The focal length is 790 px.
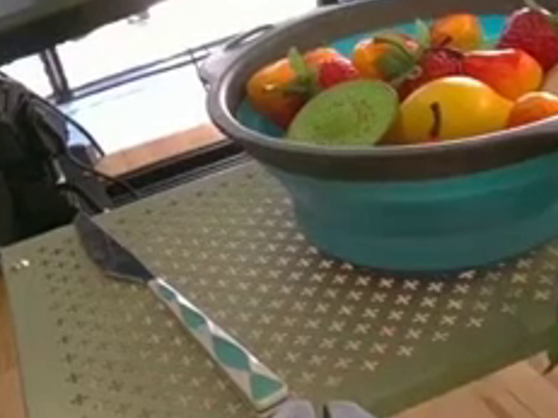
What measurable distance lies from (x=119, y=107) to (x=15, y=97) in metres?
2.852

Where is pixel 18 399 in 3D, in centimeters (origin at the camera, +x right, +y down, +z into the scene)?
(-19.6, 14.3, 57.0)

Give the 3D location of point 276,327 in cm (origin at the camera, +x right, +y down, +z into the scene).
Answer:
(-0.1, 5.2, 33.8)

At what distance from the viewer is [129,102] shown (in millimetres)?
3548

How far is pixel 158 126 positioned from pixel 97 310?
2918 mm

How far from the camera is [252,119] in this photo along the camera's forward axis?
1.247 feet

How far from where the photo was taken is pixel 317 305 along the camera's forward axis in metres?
0.347

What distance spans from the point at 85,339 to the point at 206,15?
3440 millimetres

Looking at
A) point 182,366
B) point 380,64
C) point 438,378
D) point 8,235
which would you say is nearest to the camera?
point 438,378

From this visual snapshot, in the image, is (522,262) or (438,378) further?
(522,262)

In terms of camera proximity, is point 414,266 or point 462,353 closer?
point 462,353

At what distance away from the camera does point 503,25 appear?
0.427m

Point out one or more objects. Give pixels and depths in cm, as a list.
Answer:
- bowl (469,187): 29.6 cm

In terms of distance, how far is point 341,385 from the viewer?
29.8 centimetres

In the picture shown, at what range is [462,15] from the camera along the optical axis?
42.2 cm

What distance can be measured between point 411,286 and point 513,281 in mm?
42

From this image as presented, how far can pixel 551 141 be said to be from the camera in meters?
0.276

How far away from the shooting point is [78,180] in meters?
0.780
